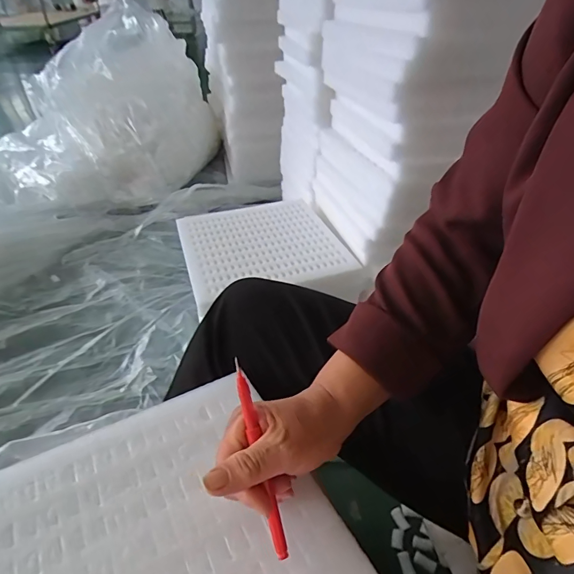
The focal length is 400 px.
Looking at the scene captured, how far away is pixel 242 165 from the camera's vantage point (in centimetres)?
151.7

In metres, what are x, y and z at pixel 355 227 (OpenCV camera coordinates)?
(0.184, -0.160, 1.072)

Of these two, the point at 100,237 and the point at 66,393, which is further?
the point at 100,237

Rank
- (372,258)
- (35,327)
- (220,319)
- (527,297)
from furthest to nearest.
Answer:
(35,327), (372,258), (220,319), (527,297)

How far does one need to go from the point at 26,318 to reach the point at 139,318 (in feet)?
0.970

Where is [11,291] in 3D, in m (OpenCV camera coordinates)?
(-0.757, 0.012, 1.090)

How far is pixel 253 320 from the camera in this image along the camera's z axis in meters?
0.479

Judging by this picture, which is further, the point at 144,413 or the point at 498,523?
the point at 144,413

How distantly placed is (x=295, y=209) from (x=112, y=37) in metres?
1.291

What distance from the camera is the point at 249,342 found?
47.1 centimetres

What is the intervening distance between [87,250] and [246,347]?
1.011 metres

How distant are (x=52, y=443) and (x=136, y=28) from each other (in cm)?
178.6

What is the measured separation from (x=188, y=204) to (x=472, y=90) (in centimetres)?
102.2

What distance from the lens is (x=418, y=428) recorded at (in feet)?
1.465

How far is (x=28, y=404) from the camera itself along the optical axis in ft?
2.614

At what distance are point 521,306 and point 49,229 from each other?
1.429 m

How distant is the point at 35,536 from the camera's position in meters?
0.295

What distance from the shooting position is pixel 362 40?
0.853 metres

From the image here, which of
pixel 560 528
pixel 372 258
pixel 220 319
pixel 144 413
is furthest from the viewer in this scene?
pixel 372 258

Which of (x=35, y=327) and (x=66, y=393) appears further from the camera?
(x=35, y=327)

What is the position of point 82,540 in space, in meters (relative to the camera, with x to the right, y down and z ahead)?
(-0.151, 0.187, 0.293)

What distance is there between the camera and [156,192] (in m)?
1.483

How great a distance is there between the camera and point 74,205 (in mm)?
1413
